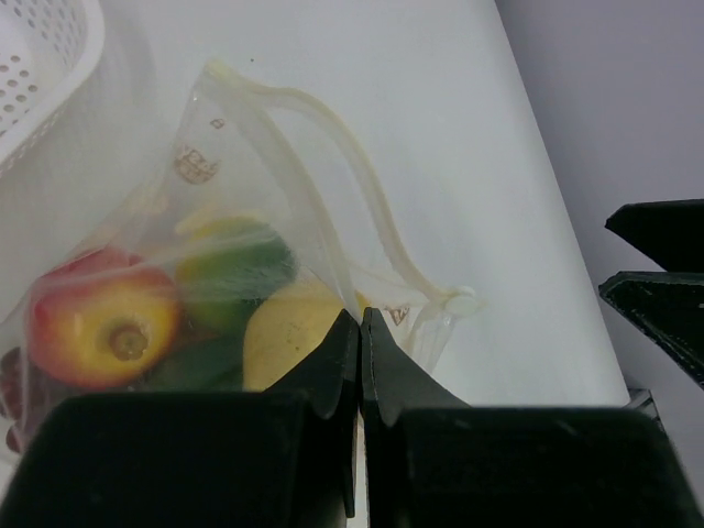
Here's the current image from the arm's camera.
From the viewpoint of this photo, the basket at (40,77) is 33 cm away.
In this image, the depth of the point at (514,167) is roughly 62 cm.
The camera is separated from the point at (336,158) by 47 cm.
Along the optical axis, the point at (473,194) is offset behind the point at (672,296) by 42 cm.
